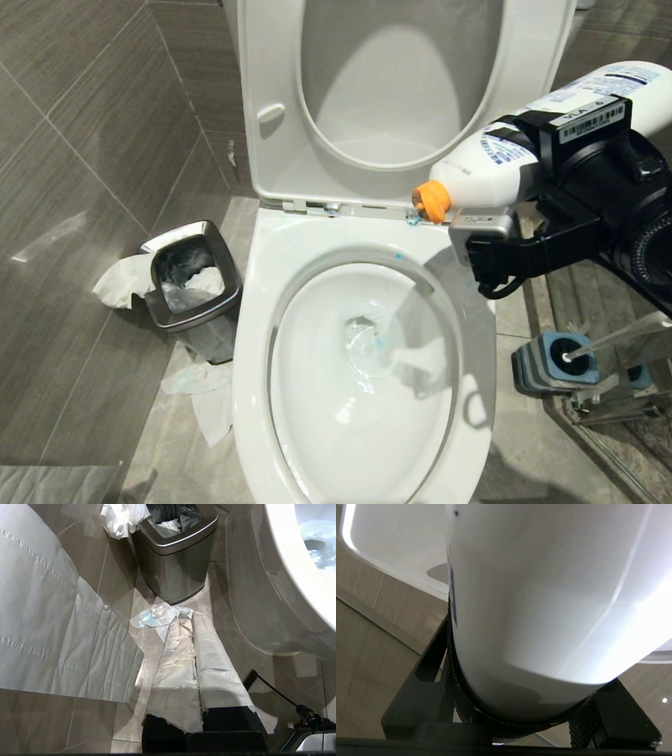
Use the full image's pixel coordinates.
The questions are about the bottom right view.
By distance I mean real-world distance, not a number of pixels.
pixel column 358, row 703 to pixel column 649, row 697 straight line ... 93 centimeters
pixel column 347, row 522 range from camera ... 24 centimeters
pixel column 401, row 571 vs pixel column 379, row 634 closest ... Pixel column 401, row 571
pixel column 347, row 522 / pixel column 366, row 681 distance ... 67 centimeters
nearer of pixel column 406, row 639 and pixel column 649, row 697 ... Pixel column 649, row 697
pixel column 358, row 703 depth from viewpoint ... 81 centimeters
